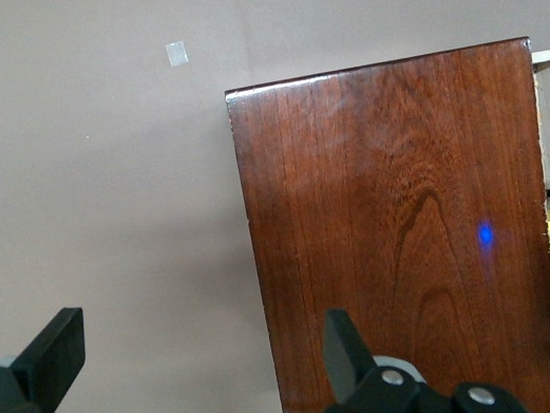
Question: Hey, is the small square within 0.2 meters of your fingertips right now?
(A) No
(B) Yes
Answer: (A)

